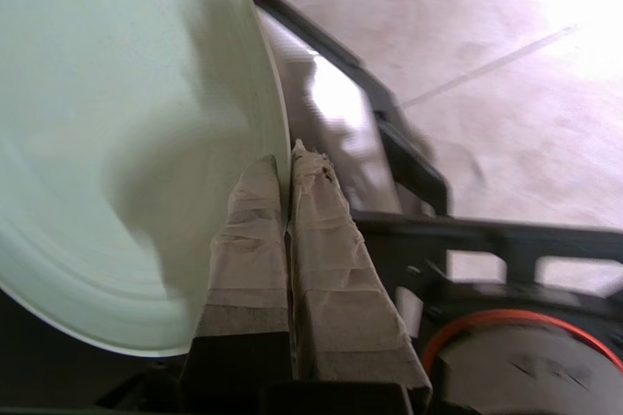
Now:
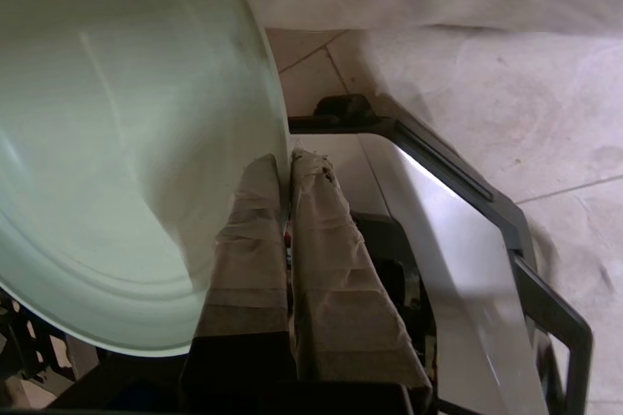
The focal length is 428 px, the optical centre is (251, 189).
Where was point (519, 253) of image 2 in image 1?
[383, 117]
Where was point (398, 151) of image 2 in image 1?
[264, 17]
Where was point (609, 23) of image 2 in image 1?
out of view
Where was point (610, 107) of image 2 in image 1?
[467, 3]
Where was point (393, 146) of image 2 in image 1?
[258, 12]
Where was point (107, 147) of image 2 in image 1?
out of view
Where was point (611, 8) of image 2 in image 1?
out of view
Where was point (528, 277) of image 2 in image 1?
[392, 139]
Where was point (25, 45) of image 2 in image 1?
out of view
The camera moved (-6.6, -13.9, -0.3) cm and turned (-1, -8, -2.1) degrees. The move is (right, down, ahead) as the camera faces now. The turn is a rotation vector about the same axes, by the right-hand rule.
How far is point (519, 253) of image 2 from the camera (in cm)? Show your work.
In image 1: (383, 117)
Lens distortion: small
With the camera's turn undone = (383, 117) rotated by (1, 8, 2.1) degrees = (455, 111)
Shift in y = 111 − 253 = -142 px
Pixels from centre = 111 − 189 = -78 px
Depth = (focal length × move down − pixels from centre × move ahead) / shift = (428 × (-13.9) − (-78) × (-0.3)) / (-142) = (-5949.2 − 23.4) / (-142) = -5972.6 / (-142) = 42.1 cm
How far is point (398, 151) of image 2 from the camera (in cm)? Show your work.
In image 1: (264, 17)
Lens distortion: small
With the camera's turn undone = (264, 17) rotated by (1, 8, 2.1) degrees = (331, 7)
Shift in y = 7 − 151 = -144 px
Pixels from centre = 7 − 189 = -182 px
Depth = (focal length × move down − pixels from centre × move ahead) / shift = (428 × (-13.9) − (-182) × (-0.3)) / (-144) = (-5949.2 − 54.6) / (-144) = -6003.8 / (-144) = 41.7 cm
